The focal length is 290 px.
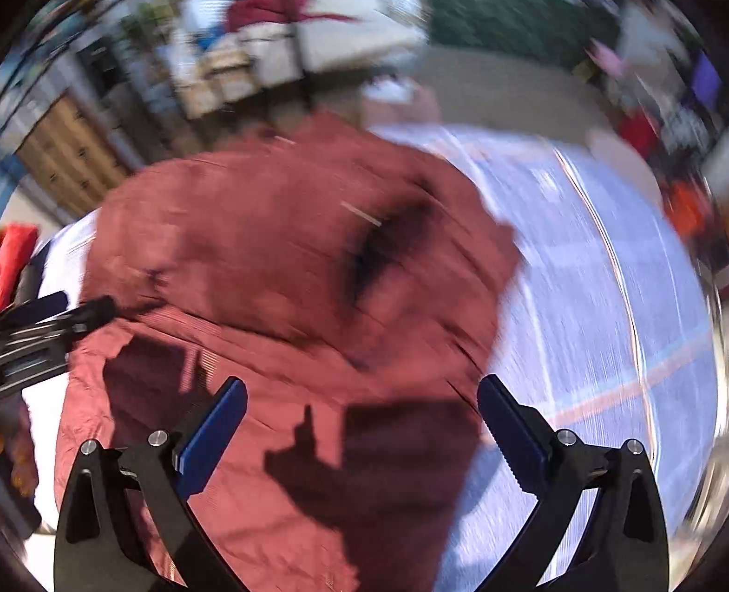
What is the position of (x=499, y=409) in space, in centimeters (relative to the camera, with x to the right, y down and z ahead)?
(5.0, 4.2, 9.1)

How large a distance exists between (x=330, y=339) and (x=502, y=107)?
5.351 feet

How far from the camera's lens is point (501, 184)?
0.320 metres

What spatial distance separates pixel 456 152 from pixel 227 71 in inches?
42.98

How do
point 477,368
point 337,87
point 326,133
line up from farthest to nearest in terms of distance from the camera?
point 337,87 > point 326,133 > point 477,368

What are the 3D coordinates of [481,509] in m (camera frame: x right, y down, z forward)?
(0.109, 0.197, 0.193)

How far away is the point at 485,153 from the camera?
13.30 inches

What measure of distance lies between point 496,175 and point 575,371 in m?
0.261

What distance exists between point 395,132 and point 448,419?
37.0 centimetres

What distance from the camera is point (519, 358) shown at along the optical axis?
0.246 m

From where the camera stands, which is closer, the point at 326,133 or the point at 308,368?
the point at 308,368

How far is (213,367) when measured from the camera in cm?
24.3

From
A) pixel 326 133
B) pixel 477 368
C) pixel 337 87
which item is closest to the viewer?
pixel 477 368

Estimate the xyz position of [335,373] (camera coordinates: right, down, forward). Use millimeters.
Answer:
(-23, 62, 223)

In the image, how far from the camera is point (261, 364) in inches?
9.38

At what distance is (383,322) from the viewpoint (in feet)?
0.693

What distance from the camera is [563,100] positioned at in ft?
3.998

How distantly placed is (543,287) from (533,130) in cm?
136.0

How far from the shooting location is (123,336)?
0.255m

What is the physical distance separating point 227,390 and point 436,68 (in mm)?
2015

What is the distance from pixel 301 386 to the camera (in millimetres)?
229

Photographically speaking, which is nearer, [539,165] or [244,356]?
[244,356]

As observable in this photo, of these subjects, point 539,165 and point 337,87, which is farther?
point 337,87
